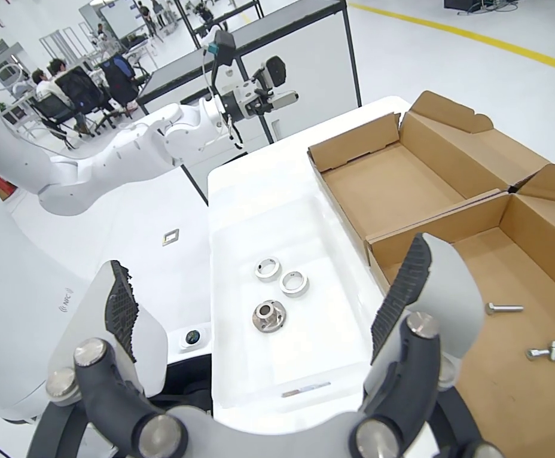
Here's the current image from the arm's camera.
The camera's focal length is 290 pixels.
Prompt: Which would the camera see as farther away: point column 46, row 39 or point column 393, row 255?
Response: point column 46, row 39

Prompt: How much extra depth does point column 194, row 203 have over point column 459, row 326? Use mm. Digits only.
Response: 2114

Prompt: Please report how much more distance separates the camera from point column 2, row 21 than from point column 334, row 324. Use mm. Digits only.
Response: 4462

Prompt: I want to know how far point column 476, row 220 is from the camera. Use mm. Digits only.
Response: 426

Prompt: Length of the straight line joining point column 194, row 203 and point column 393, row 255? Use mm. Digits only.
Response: 1953

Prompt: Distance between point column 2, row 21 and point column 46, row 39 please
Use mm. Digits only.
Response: 931

